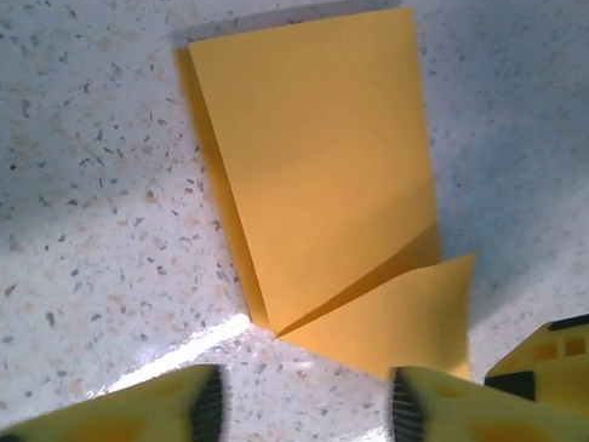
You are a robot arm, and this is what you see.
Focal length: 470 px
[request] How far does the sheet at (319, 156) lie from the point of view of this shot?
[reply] 0.181 m
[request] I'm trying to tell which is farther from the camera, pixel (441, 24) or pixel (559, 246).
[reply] pixel (559, 246)
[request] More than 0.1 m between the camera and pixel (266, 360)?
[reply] yes
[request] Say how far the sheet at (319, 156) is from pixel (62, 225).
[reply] 0.092 m
